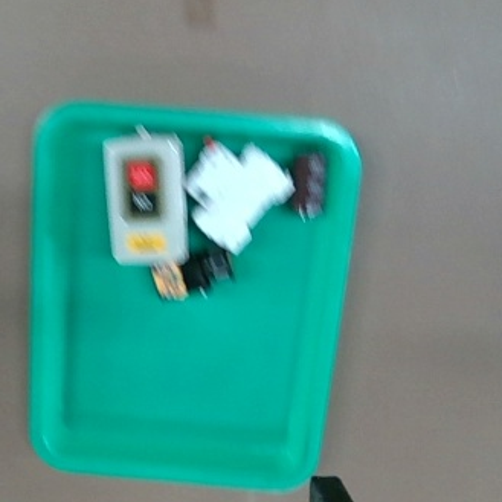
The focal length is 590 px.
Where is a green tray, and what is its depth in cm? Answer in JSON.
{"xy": [196, 389], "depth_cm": 55.1}
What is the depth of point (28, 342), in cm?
54.9
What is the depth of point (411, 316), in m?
0.524
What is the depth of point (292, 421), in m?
0.548
